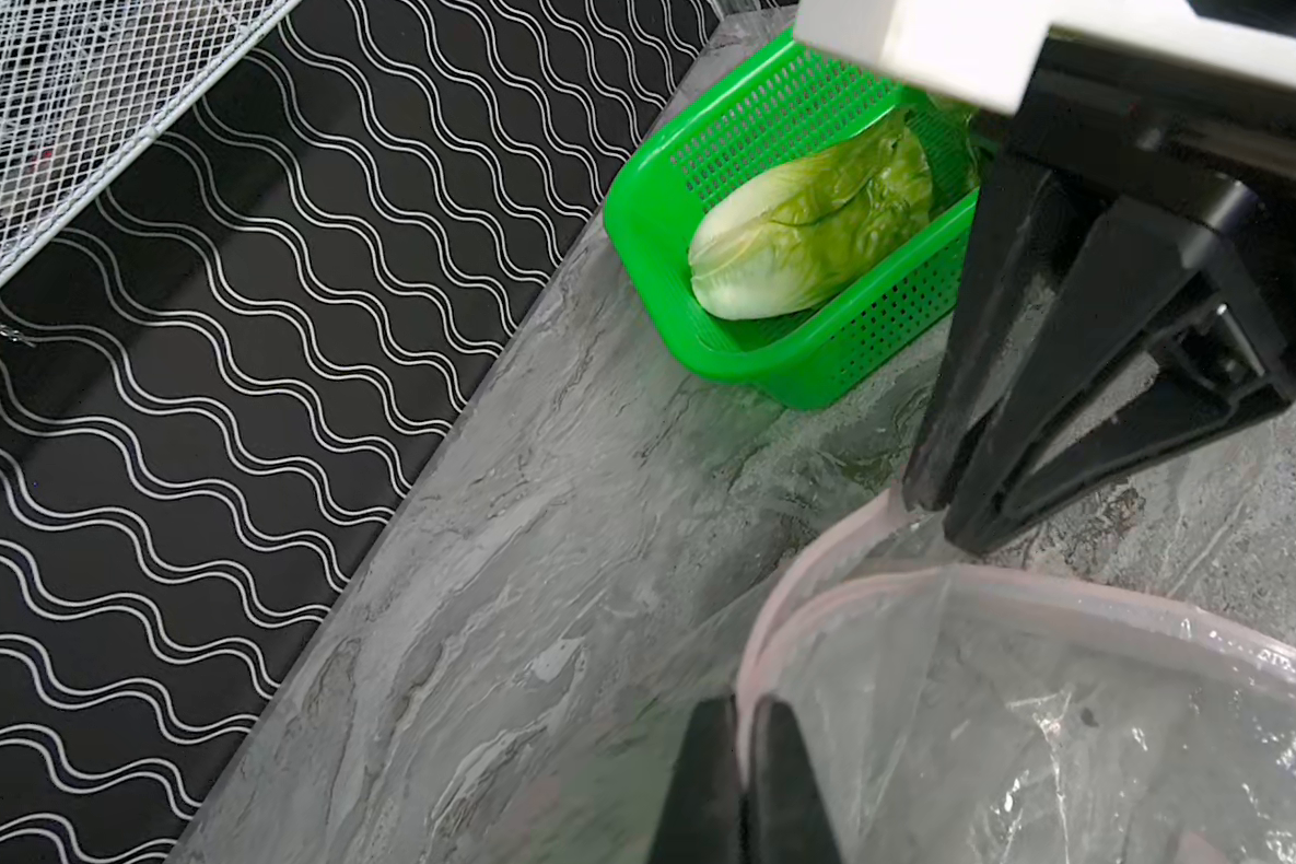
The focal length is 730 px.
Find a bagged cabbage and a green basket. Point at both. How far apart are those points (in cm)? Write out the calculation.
Bagged cabbage: at (822, 212), depth: about 45.2 cm
Green basket: at (794, 103), depth: about 58.9 cm
Gap across the image: about 10.3 cm
Depth gap = 58.9 - 45.2 = 13.7 cm
Distance = sqrt(gap across the image^2 + depth gap^2) = sqrt(10.3^2 + 13.7^2) = 17.1 cm
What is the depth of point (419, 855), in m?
0.415
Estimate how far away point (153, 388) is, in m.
0.496
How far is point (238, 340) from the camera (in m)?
0.536
